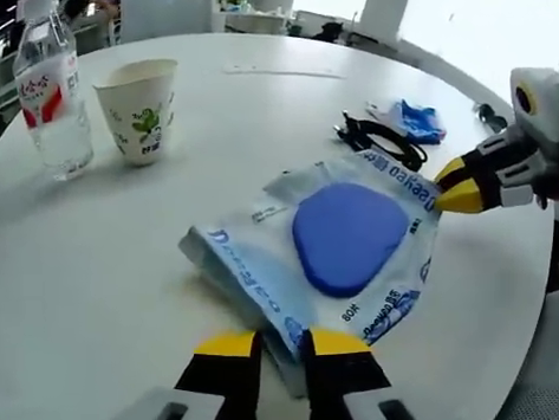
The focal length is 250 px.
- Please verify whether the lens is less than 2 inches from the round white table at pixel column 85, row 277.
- nope
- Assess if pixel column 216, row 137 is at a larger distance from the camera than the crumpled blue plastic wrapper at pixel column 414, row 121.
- nope
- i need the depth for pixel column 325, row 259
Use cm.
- 15.1 centimetres
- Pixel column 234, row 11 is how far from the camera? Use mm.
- 2384 millimetres
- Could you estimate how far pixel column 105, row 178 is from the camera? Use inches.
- 7.1 inches
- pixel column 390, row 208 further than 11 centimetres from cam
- yep
